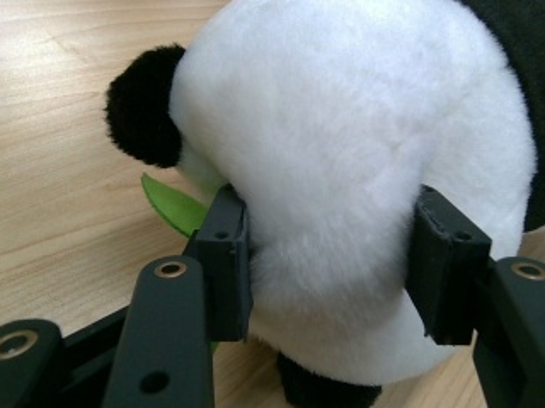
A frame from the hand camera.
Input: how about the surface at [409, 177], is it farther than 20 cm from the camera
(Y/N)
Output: N
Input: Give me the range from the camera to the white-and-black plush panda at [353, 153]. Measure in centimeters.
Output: roughly 8.1 cm
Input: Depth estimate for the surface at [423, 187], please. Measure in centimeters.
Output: roughly 9.0 cm
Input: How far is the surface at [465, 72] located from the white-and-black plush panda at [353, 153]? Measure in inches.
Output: roughly 2.0 in
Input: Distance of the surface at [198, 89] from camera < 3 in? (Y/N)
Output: N
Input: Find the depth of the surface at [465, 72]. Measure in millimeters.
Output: roughly 103 mm
